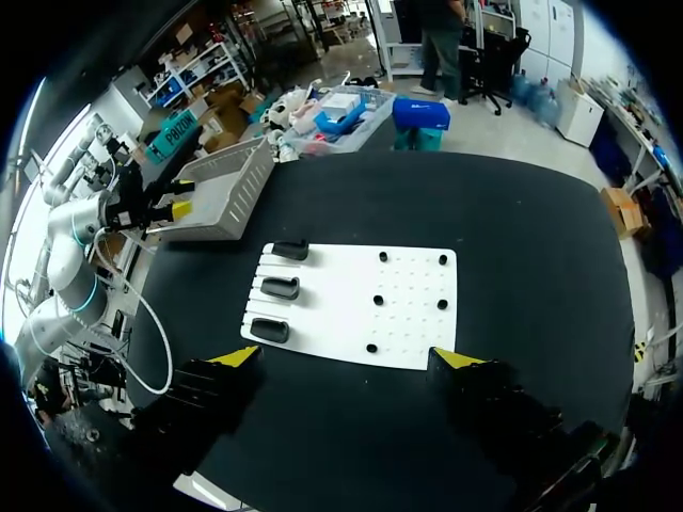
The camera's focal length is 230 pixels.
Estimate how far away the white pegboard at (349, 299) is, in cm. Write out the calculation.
Actual span ≈ 15.9 cm
Opposite edges: (347, 361), (352, 245)
Apparent span = √((352 - 347)² + (361 - 245)²) = 116 px
Distance from the camera = focal length × actual span / apparent span = 230 × 15.9 / 116 = 31.5 cm
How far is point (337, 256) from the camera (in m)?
0.323
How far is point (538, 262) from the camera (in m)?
0.249
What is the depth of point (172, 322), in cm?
36.7
